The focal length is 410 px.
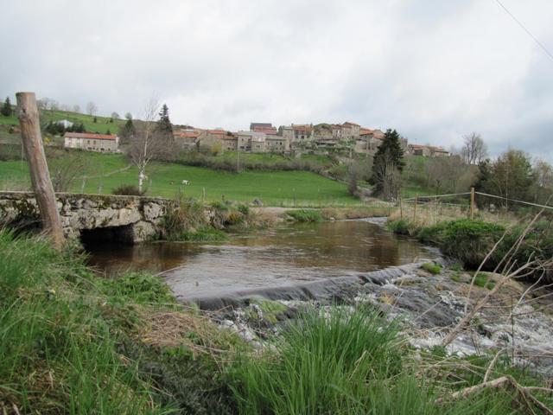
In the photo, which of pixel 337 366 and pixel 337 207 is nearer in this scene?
pixel 337 366

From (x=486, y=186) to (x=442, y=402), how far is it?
4022 centimetres

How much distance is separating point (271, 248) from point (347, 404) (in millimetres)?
11574

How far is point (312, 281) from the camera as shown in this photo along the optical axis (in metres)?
8.77

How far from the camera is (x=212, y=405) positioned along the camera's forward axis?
243 centimetres

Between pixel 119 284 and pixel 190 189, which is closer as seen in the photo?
pixel 119 284

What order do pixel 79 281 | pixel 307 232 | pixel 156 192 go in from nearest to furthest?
pixel 79 281, pixel 307 232, pixel 156 192

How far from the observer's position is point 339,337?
2.78m

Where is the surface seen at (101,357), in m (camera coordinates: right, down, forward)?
(-1.05, 0.90, 2.46)

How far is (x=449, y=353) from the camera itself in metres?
5.17

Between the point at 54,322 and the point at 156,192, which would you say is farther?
the point at 156,192

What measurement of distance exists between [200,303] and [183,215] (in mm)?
8838

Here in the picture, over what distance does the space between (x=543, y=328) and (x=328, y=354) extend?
22.9 feet

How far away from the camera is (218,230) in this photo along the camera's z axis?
54.1 feet

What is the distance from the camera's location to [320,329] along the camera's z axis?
9.28 feet

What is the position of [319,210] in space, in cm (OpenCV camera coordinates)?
(318, 22, 3028)

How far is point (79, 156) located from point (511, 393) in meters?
16.0

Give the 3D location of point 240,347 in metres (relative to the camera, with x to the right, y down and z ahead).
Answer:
(-0.29, 1.12, 3.26)

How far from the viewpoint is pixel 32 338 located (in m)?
2.45

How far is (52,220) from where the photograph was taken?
22.7 feet

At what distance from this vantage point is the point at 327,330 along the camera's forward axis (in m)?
2.84

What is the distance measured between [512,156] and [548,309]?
31.9 metres

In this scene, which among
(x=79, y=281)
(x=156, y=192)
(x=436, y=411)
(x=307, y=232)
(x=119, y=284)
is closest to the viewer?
(x=436, y=411)
